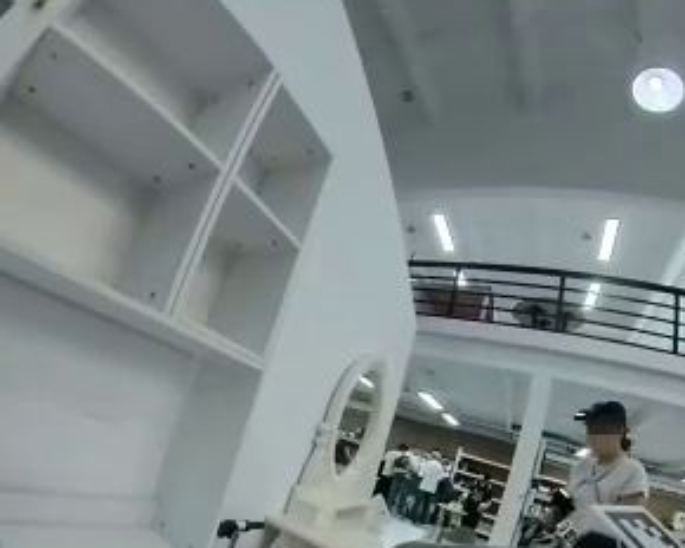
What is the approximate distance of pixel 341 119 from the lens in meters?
1.544

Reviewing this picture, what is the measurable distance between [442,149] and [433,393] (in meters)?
3.556

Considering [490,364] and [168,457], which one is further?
[490,364]

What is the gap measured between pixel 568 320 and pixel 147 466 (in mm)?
4293

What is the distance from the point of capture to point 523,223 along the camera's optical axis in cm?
543.3

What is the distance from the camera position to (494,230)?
569.8 cm

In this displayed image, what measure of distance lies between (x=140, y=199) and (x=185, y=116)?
0.845ft

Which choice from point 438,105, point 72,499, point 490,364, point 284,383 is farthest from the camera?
point 438,105

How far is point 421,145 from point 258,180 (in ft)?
15.483

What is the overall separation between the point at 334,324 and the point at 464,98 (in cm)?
471.7

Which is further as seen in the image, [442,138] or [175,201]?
[442,138]

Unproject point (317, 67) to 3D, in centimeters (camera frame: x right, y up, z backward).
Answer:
(-7.6, 80.2, -138.6)

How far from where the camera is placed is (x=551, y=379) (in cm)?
335.0

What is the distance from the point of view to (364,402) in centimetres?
202.5

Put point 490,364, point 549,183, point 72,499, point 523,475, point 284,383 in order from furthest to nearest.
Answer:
point 549,183 > point 490,364 > point 523,475 > point 284,383 > point 72,499

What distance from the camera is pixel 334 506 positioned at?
4.250ft

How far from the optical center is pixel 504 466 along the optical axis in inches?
191.63

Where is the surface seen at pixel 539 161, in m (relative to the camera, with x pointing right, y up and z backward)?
(2.502, 1.531, -4.572)

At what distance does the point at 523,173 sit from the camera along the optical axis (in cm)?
460.3

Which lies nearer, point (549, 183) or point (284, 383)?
point (284, 383)

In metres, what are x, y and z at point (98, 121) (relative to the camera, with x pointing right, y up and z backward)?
(-0.442, 0.320, -0.604)

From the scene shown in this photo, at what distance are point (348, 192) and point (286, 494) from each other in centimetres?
129.7

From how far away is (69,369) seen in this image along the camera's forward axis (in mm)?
597
